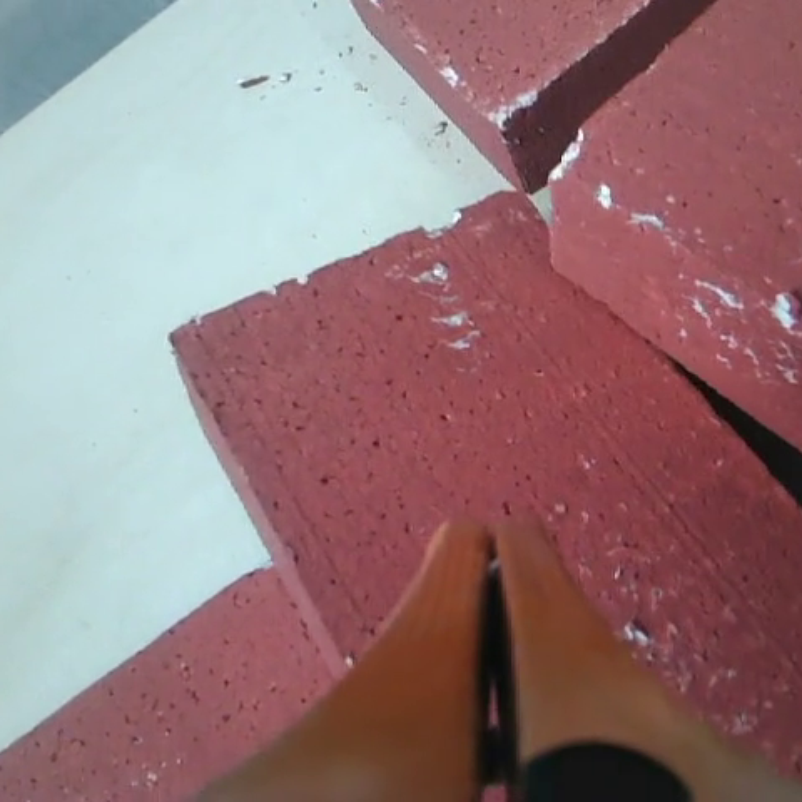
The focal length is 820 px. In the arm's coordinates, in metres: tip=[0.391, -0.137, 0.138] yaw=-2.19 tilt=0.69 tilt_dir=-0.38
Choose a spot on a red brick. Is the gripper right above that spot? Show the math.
Red brick: pixel (363, 430)
Spot straight below the gripper: (574, 604)
Gap right in the picture ≈ -0.045 m
Gap up in the picture ≈ 0.039 m
Picture right, in the arm's axes = (cos(yaw), sin(yaw)) = (cos(-2.19), sin(-2.19)) = (-0.580, -0.814)
Picture up, in the arm's axes = (-sin(yaw), cos(yaw)) = (0.814, -0.580)
Move = gap right × picture right + gap up × picture up = -0.045 × (-0.580, -0.814) + 0.039 × (0.814, -0.580) = (0.058, 0.014) m
Target = tip + move = (0.391, -0.137) + (0.058, 0.014) = (0.449, -0.123) m
Distance to move = √(0.058² + 0.014²) = 0.060 m
Lined up (within 0.02 m)? 0.060 ≥ 0.02, so no
